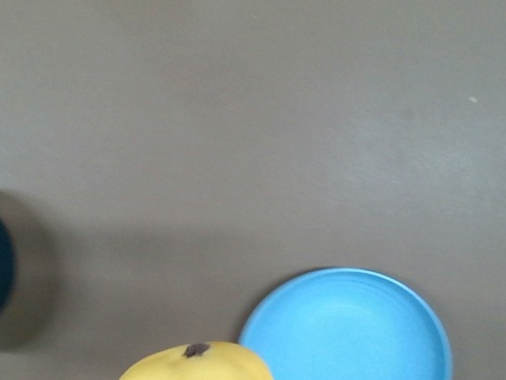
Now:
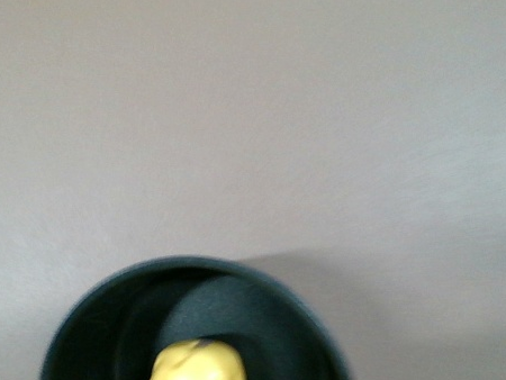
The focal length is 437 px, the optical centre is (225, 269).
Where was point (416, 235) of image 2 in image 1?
[74, 193]
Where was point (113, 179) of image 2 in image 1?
out of view
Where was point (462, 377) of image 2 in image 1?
[86, 288]
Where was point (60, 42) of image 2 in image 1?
out of view
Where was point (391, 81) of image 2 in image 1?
[76, 88]
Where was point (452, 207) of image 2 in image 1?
[98, 181]
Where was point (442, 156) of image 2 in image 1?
[97, 147]
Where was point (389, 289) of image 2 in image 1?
[53, 224]
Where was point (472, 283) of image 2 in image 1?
[101, 232]
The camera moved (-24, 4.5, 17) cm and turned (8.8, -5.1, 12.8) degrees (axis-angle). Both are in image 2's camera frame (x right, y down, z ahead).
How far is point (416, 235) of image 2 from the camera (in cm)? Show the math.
Match in image 1: (74, 193)
Lens distortion: small
Corrected for the turn = (74, 193) rotated by (-8.8, 5.1, -12.8) degrees = (112, 291)
Parallax in x = 112 - 416 = -304 px
Pixels from centre = 112 - 225 = -113 px
Depth = (focal length * move right - pixels from centre * move ahead) / parallax = (437 * (-24) - (-113) * 17) / (-304) = (-10488 - (-1921)) / (-304) = -8567 / (-304) = 28.2 cm
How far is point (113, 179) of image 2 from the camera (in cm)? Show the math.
Match in image 1: out of view, so can't triangulate
Depth by eye ~ 31.4 cm
